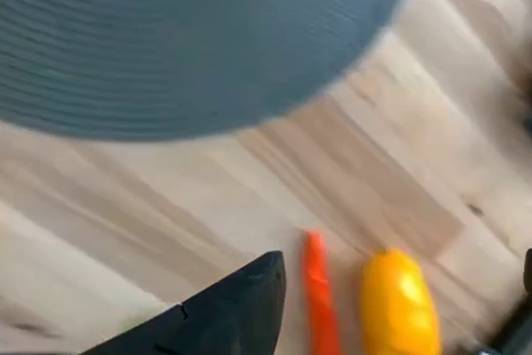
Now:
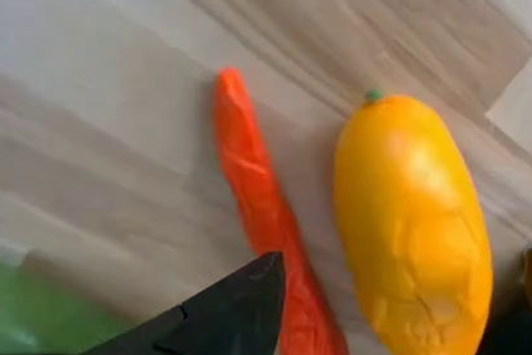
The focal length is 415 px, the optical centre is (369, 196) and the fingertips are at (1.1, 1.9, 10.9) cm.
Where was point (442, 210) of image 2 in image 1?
[417, 307]
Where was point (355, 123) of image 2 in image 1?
[376, 262]
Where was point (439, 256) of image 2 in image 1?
[416, 330]
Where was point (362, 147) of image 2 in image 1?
[379, 274]
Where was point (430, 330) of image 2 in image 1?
out of view
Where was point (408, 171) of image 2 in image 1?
[400, 288]
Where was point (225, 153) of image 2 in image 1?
[307, 272]
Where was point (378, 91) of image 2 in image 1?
[386, 247]
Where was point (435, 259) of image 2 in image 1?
[414, 332]
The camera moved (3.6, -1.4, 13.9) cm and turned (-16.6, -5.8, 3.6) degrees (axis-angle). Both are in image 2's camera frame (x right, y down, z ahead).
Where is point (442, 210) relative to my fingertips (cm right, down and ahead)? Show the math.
Same point in image 1: (417, 307)
Lens distortion: small
Without the rotation = (417, 307) rotated by (16.6, 5.8, -3.6) degrees = (461, 181)
Disparity in y = 181 - 210 = -29 px
Pixels from centre = 181 - 196 = -15 px
Depth = (focal length * move down - pixels from centre * move ahead) / disparity = (415 * (-1.4) - (-15) * 13.9) / (-29) = (-581 - (-208.5)) / (-29) = -372.5 / (-29) = 12.8 cm
Right of the camera = (x - centre x) * depth / focal length = (442 - 369) * 12.8 / 415 = 2.3 cm
Down from the camera = (y - centre y) * depth / focal length = (210 - 196) * 12.8 / 415 = 0.4 cm
Offset = (right, down, depth) - fingertips = (2.3, 0.4, 12.8) - (1.1, 1.9, 10.9) = (1.2, -1.5, 1.9) cm
Between the fingers? no
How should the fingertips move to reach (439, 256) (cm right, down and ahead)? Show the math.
Same point in image 1: (416, 330)
Lens distortion: small
Without the rotation = (416, 330) rotated by (16.6, 5.8, -3.6) degrees = (461, 202)
Disparity in y = 202 - 256 = -54 px
Pixels from centre = 202 - 196 = 6 px
Depth = (focal length * move down - pixels from centre * move ahead) / disparity = (415 * (-1.4) - 6 * 13.9) / (-54) = (-581 - 83.4) / (-54) = -664.4 / (-54) = 12.3 cm
Right of the camera = (x - centre x) * depth / focal length = (439 - 369) * 12.3 / 415 = 2.1 cm
Down from the camera = (y - centre y) * depth / focal length = (256 - 196) * 12.3 / 415 = 1.8 cm
Offset = (right, down, depth) - fingertips = (2.1, 1.8, 12.3) - (1.1, 1.9, 10.9) = (1.0, -0.1, 1.4) cm
Between the fingers? maybe
